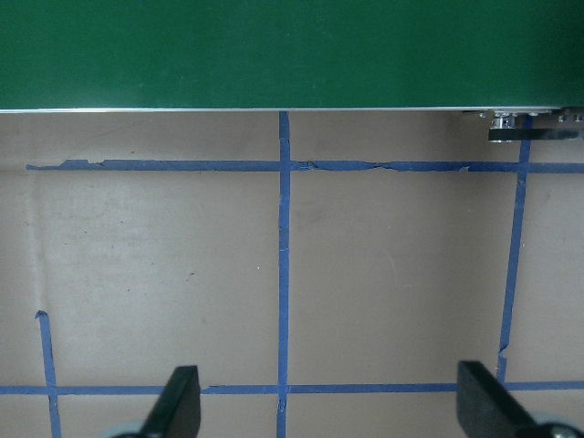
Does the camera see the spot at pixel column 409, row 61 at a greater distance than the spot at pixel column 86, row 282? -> nope
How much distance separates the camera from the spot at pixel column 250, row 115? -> 40.2 cm
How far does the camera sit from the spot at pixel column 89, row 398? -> 45.0 cm
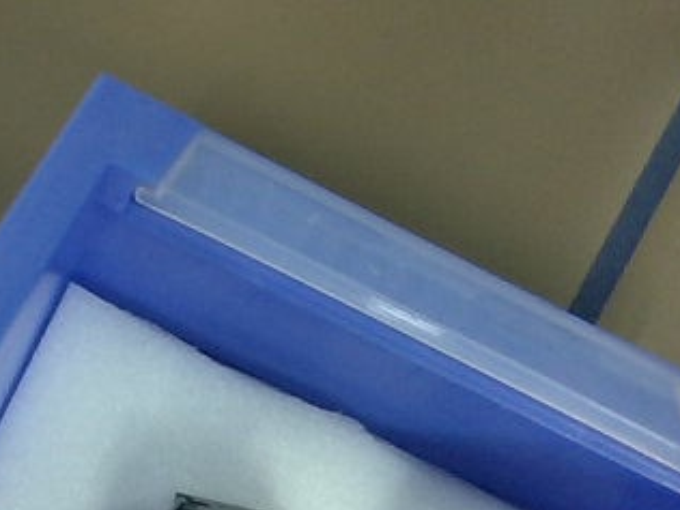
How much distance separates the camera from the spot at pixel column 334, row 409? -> 28.7 cm
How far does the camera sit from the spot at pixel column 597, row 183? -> 32.6 cm
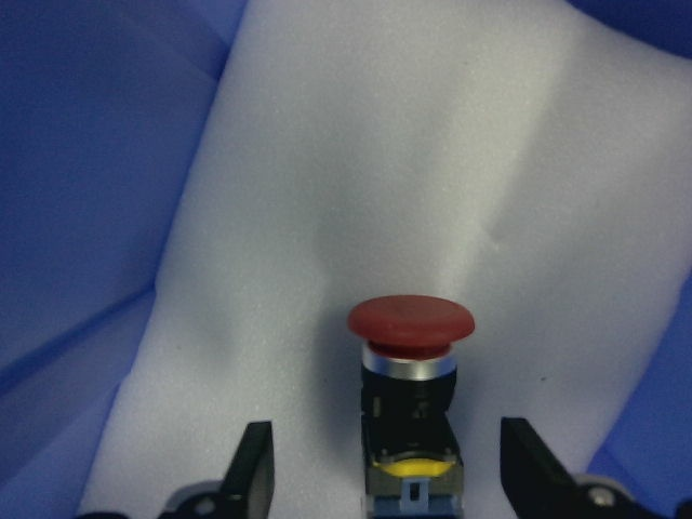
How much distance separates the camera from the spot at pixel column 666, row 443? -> 17.2 cm
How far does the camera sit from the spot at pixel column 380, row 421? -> 15.8 cm
